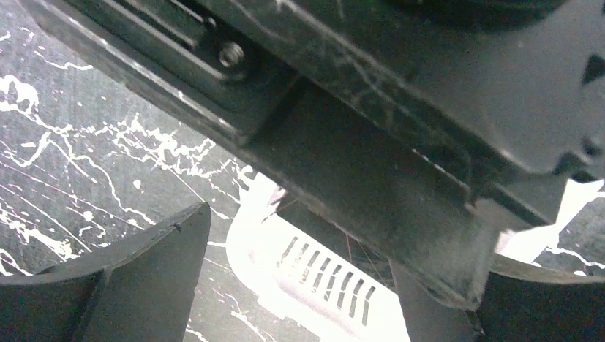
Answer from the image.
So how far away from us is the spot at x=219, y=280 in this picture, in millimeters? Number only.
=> 200
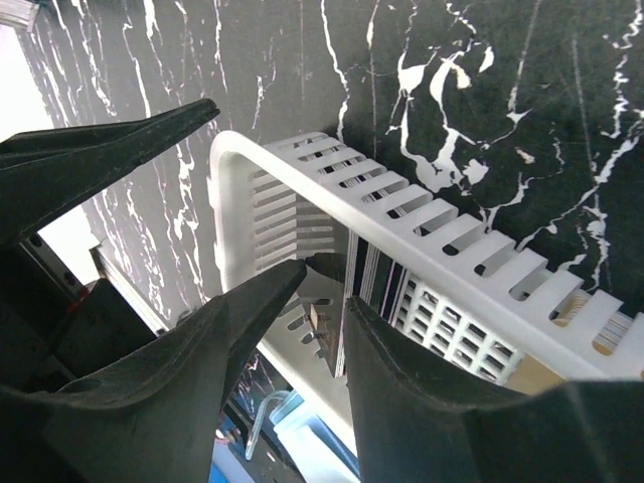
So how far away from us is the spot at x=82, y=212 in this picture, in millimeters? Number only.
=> 644
